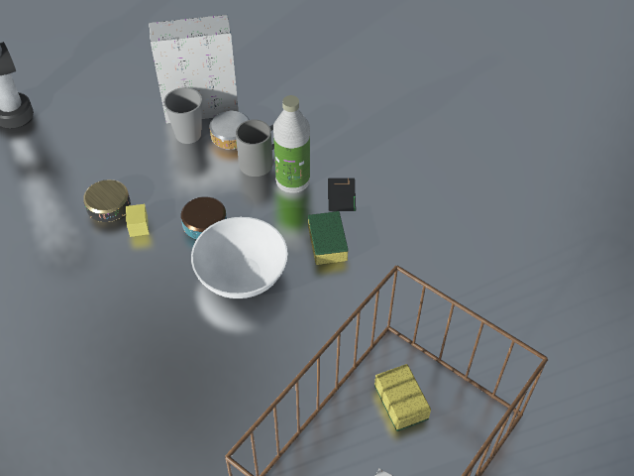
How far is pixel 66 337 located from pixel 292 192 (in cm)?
50.8

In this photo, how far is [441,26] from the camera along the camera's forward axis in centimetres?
196.7

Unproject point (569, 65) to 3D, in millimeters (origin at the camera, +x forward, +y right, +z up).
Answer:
(1884, 568, 388)

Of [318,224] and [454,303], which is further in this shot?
[318,224]

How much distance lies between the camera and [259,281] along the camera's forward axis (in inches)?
59.79

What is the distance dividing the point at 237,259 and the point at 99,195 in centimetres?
29.9

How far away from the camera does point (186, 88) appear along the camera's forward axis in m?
1.69

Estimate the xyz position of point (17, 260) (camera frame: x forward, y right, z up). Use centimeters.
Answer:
(155.1, -55.6, -4.1)

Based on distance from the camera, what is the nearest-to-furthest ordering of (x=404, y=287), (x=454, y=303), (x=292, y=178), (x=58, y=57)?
(x=454, y=303) → (x=404, y=287) → (x=292, y=178) → (x=58, y=57)

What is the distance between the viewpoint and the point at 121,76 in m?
1.86

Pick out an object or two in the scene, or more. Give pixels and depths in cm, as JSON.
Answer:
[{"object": "box", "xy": [196, 60], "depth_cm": 165.0}, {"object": "block", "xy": [137, 220], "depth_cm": 156.3}]

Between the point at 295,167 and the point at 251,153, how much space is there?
0.10 metres

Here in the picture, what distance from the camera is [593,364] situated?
56.03 inches

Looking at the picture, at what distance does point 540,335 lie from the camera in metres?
1.46

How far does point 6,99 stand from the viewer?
5.619 feet

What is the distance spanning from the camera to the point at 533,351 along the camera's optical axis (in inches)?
48.10

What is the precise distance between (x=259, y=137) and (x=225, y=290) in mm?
349
